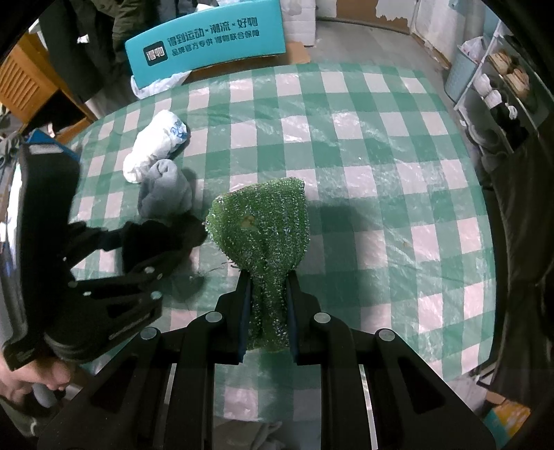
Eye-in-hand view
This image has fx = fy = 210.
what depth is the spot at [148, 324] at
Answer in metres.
The spot at [148, 324] sits about 0.109 metres away.
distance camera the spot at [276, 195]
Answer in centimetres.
About 12.8 centimetres from the camera.
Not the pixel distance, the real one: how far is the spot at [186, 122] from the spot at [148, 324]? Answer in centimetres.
Around 23.8 centimetres, point to point.
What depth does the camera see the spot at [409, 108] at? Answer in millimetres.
The camera is 195 millimetres from the spot at [409, 108].
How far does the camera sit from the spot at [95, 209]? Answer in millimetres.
It's 224 millimetres away.
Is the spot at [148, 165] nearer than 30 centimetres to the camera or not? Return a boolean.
True
